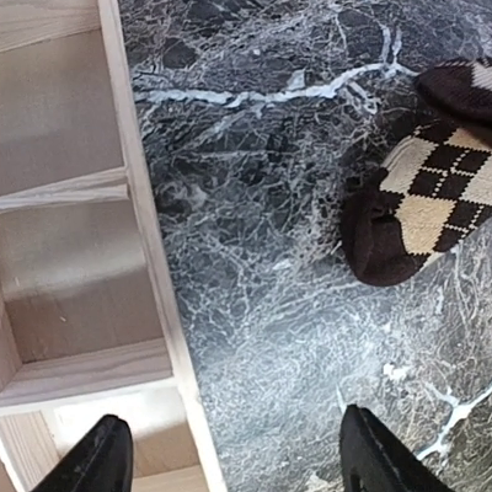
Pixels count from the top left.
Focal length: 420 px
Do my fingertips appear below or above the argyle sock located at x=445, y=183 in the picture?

Below.

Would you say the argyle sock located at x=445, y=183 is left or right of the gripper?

Right.

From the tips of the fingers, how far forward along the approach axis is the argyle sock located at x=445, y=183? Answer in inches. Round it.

5 in.

